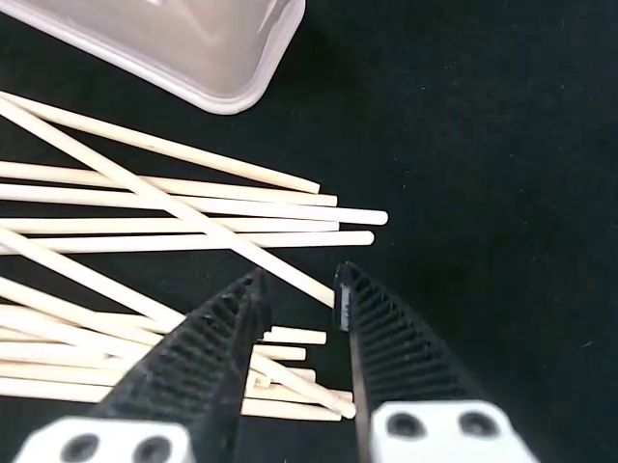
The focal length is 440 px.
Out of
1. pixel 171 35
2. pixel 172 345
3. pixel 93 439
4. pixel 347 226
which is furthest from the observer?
pixel 347 226

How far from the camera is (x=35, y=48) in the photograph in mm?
173

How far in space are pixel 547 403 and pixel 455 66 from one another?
0.15 metres

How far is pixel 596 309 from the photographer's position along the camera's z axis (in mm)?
187

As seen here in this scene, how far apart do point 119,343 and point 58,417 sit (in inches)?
1.27

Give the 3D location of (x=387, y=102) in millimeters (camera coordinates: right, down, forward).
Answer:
(36, -52, 187)

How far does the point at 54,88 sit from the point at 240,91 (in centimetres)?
7.3

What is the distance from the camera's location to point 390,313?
11.4 centimetres

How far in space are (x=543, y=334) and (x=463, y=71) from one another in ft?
0.38

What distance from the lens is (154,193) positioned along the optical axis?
165 millimetres

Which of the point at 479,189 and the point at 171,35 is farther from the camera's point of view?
the point at 479,189

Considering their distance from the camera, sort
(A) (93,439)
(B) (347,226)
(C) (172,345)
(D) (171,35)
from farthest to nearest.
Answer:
(B) (347,226), (D) (171,35), (C) (172,345), (A) (93,439)

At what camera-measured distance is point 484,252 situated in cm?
18.3

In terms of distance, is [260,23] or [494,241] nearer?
[260,23]

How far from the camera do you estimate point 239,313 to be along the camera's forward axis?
114 mm

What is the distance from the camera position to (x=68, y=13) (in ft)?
0.52

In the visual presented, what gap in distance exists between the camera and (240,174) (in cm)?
17.3

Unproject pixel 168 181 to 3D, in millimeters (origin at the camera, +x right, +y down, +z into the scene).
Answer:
(-52, -17, 169)

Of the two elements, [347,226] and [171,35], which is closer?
[171,35]

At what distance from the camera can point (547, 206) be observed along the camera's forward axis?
0.621 ft

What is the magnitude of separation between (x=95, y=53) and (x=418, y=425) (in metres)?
0.17

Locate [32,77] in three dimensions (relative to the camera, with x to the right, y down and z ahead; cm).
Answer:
(-10.6, -5.8, 17.1)
